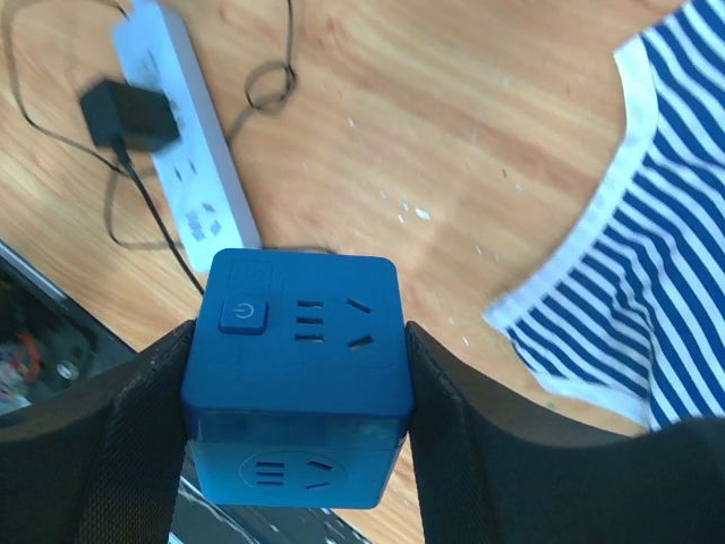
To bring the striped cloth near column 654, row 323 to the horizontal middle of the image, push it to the left.
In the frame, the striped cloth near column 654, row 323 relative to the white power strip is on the right.
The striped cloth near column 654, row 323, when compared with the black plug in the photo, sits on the right.
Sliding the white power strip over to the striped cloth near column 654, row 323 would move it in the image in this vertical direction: down.
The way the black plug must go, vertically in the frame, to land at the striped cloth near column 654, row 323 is down.
